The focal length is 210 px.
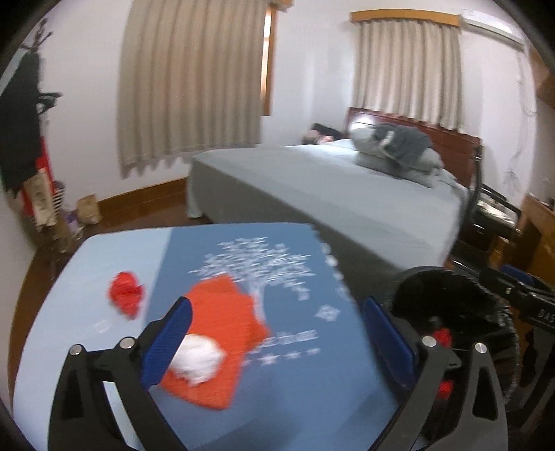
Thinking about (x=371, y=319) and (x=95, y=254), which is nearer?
(x=371, y=319)

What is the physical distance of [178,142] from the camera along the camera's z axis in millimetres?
1713

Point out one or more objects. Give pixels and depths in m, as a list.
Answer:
- small red scrap [125, 292]: 0.236 m
- orange wrapper [222, 333]: 0.215 m
- blue-clothed table [104, 257]: 0.343 m
- bin [451, 298]: 0.326 m
- white crumpled tissue [196, 357]: 0.162 m

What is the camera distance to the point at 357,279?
0.619 metres

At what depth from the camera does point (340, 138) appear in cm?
252.9

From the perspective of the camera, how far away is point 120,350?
5.5 cm

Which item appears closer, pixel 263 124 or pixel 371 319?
pixel 371 319

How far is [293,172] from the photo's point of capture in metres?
1.098

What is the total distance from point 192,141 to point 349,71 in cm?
225.1

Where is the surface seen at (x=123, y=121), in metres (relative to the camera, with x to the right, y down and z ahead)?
(-1.327, -0.990, 1.271)

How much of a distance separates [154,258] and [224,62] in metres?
2.133

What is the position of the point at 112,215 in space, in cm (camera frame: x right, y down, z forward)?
(-155.4, -19.2, 155.9)

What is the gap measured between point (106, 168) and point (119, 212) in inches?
17.60

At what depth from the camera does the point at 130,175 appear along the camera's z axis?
62.53 inches

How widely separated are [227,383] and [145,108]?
2033 mm

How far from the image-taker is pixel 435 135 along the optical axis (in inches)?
62.82

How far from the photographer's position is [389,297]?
0.284 meters

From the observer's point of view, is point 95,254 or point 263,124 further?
point 263,124
